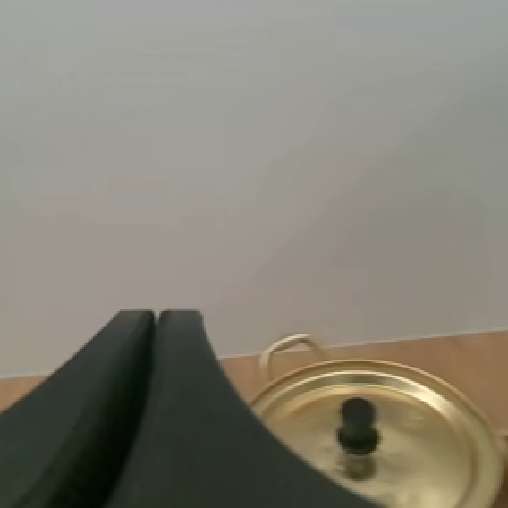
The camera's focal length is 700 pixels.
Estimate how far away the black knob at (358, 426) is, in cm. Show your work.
Actual size ≈ 3.3 cm
Edges: (358, 397), (358, 453)
Size in pixels = 453 − 397 = 56 px
Distance = focal length × actual size / size in pixels = 700 × 3.3 / 56 = 41.2 cm
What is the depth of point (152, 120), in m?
0.567
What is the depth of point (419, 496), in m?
0.402
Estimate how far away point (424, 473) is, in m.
0.419
